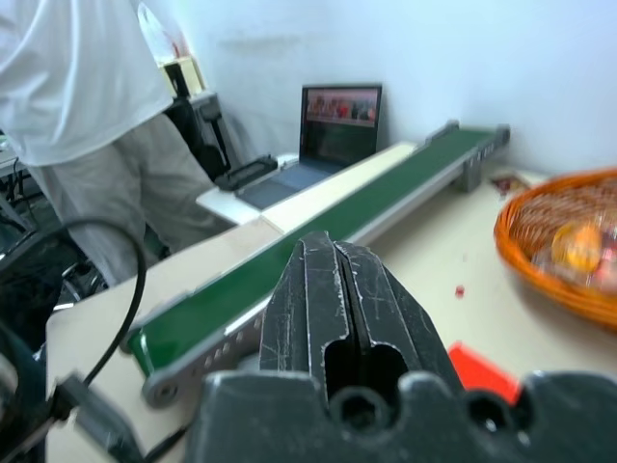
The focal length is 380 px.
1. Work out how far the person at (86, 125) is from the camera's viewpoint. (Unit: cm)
91.2cm.
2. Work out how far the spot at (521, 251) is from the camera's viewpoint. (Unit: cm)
40.4cm.
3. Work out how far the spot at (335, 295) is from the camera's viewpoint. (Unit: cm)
6.9cm.
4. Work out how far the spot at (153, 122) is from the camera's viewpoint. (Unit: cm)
98.3cm.
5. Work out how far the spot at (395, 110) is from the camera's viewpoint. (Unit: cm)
89.2cm.
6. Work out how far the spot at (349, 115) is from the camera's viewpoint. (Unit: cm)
99.6cm.
